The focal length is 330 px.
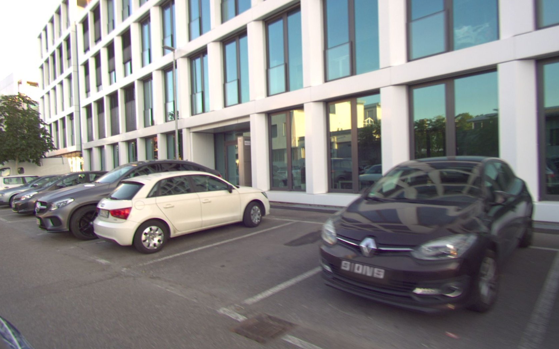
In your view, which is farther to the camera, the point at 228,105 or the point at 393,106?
the point at 228,105

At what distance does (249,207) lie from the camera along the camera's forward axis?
7.64m

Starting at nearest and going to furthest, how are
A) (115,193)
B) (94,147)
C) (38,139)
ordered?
(115,193) < (38,139) < (94,147)

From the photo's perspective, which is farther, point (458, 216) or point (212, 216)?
point (212, 216)

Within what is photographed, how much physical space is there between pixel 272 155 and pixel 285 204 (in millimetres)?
2068

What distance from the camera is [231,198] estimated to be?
23.9 ft

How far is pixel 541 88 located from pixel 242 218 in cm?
683

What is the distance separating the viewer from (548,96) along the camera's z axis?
269 inches

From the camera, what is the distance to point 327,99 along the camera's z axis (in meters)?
10.2

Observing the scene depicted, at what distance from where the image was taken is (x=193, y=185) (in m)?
6.68

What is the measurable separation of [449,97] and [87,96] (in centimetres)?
2837

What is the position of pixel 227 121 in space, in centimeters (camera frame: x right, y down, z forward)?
(-220, -219, 1406)

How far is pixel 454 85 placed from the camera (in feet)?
26.5

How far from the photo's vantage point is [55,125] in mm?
34656

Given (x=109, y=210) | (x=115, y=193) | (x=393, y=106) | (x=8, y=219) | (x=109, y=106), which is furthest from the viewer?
(x=109, y=106)

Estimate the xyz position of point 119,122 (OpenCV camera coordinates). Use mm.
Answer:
(-10582, -3348, 21796)

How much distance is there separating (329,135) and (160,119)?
11153 mm

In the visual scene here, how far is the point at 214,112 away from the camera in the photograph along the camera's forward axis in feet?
46.9

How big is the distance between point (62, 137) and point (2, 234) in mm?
28291

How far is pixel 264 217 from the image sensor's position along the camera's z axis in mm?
8031

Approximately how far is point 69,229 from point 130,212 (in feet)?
8.20

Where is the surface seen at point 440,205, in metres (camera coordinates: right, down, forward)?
(1.81, 0.34, 3.79)

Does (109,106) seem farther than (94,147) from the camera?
No
